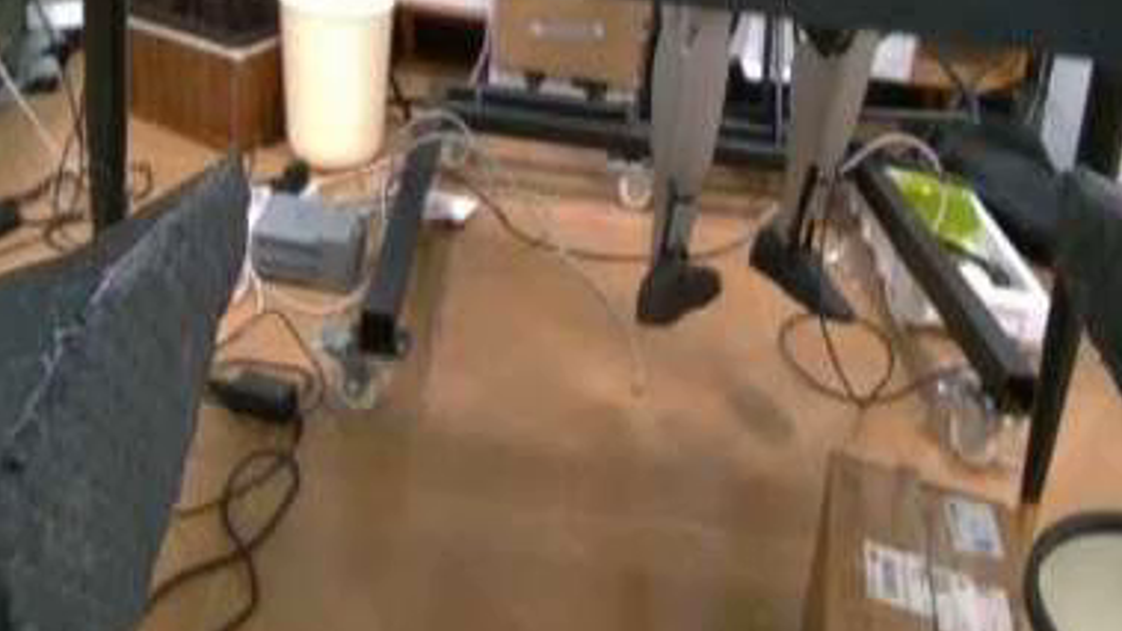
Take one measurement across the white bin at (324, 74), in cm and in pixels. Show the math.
True size: about 21.7 cm
Edge pixels: (282, 74), (386, 74)
Apparent size = 386 - 282 = 104 px
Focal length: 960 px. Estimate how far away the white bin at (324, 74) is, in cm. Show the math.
Distance from the camera = focal length * true size / apparent size = 960 * 21.7 / 104 = 200.3 cm
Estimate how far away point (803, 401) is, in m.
1.611
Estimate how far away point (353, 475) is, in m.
1.342
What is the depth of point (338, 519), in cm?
126.8
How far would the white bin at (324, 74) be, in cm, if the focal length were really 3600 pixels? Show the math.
Distance from the camera = focal length * true size / apparent size = 3600 * 21.7 / 104 = 751.2 cm
